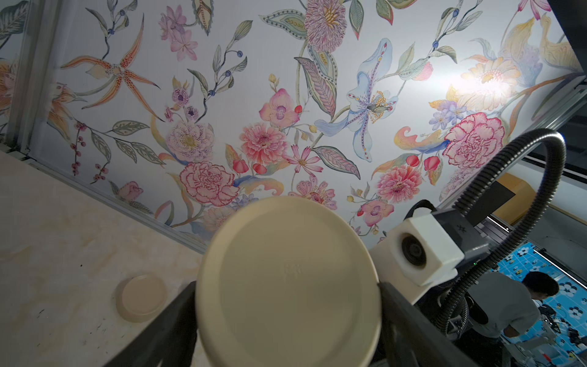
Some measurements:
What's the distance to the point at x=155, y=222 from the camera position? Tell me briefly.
Its depth is about 0.607 m.

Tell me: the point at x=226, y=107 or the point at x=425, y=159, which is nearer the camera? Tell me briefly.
The point at x=226, y=107 is closer.

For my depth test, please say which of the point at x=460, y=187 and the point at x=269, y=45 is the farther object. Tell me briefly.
The farther one is the point at x=460, y=187.

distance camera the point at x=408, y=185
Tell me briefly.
Estimated at 0.610 m.

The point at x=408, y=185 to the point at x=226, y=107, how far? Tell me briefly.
It's about 0.549 m.

